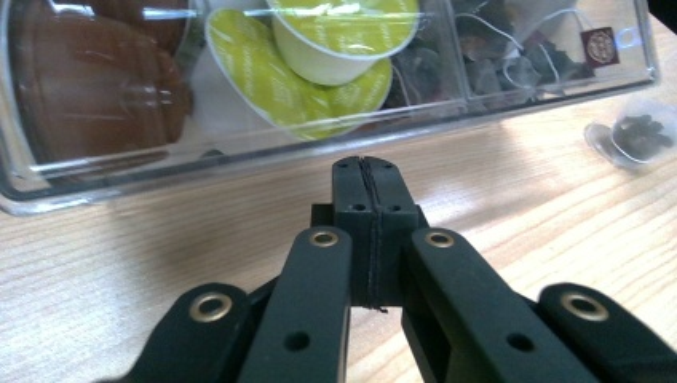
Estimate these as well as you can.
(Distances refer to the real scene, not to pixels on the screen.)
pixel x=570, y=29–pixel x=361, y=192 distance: 6.4 inches.
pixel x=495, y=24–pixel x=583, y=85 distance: 2.4 inches.
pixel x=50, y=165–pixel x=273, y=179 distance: 4.2 inches.
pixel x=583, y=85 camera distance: 7.0 inches.
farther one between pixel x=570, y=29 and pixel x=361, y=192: Pixel x=570, y=29.
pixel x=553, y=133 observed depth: 10.2 inches.
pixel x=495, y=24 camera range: 6.2 inches.
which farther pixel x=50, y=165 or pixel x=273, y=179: Pixel x=273, y=179.
